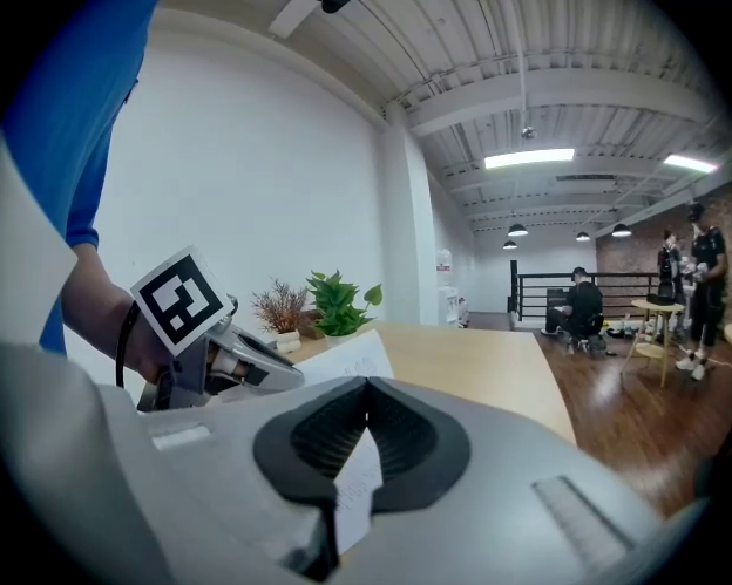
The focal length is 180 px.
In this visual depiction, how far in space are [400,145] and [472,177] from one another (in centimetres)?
226.9

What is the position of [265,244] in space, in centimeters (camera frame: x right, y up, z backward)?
(-47.6, 22.7, -76.3)

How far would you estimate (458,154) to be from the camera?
225.4cm

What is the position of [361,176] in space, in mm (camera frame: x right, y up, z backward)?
(-37, 944, -1288)

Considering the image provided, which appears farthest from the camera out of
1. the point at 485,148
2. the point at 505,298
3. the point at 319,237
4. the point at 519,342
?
the point at 505,298

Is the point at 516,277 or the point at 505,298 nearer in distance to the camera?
the point at 516,277

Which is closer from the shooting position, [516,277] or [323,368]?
[323,368]

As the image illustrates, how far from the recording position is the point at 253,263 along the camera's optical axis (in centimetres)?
72.4

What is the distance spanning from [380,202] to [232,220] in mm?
1214

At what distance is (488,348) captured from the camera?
1.737 ft

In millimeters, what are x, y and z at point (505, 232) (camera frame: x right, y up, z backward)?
(4046, 1746, -4215)

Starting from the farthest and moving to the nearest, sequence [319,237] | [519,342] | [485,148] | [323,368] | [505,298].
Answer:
[505,298], [485,148], [319,237], [519,342], [323,368]

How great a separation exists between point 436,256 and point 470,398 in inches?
75.99

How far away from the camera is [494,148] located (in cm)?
192.9

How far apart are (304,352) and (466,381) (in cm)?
56.3

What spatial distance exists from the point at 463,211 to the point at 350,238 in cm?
447.9

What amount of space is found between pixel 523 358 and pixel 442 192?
11.854 ft

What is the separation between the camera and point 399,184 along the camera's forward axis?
4.770ft

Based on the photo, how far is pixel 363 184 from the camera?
51.22 inches

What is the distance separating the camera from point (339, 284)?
503mm

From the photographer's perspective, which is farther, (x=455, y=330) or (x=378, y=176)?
(x=378, y=176)

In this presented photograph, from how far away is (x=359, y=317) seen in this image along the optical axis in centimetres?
55.2

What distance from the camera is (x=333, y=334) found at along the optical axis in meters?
0.532
